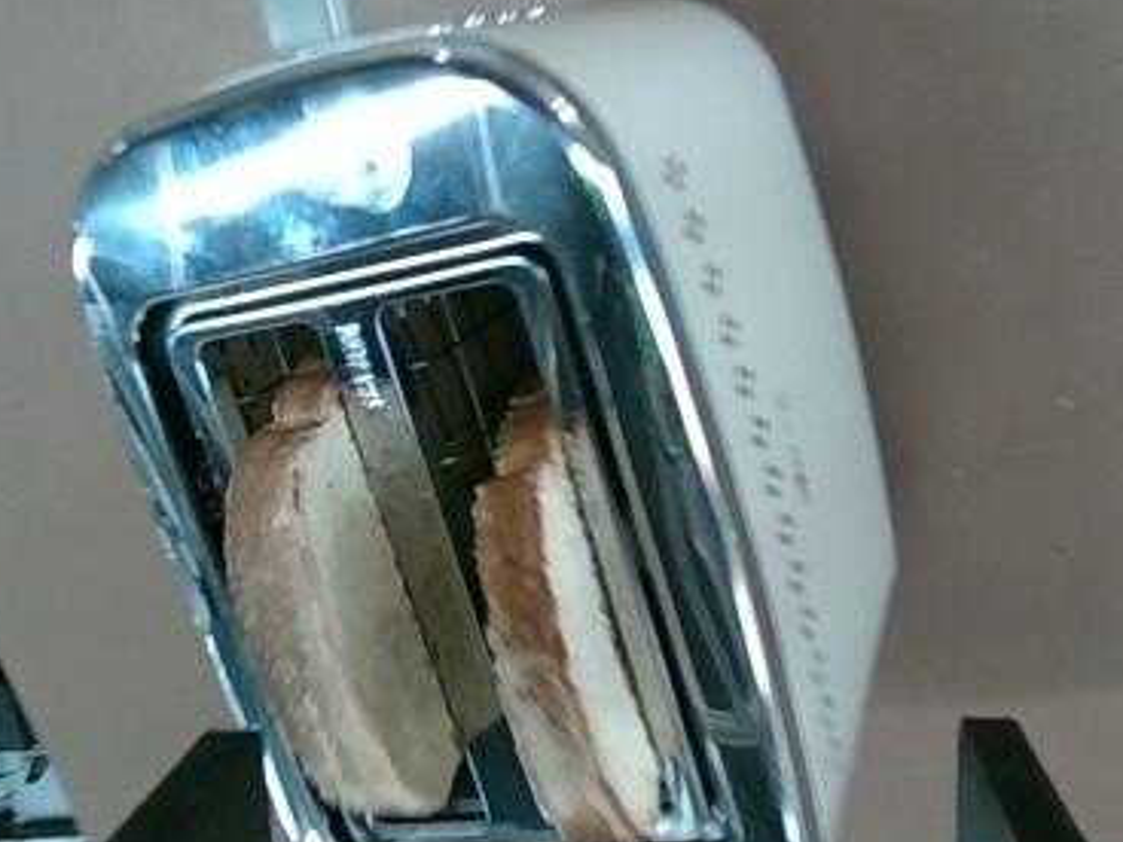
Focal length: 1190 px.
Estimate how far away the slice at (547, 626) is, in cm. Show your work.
Physical span ~ 2.6 cm
Edges: (488, 639), (607, 614)
Span in the image = sqrt((607 - 488)**2 + (639 - 614)**2) = 122 px
Distance from the camera = focal length * physical span / span in the image = 1190 * 2.6 / 122 = 25.4 cm
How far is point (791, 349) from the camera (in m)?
0.325
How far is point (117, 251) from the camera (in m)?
0.279
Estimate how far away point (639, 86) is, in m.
0.281
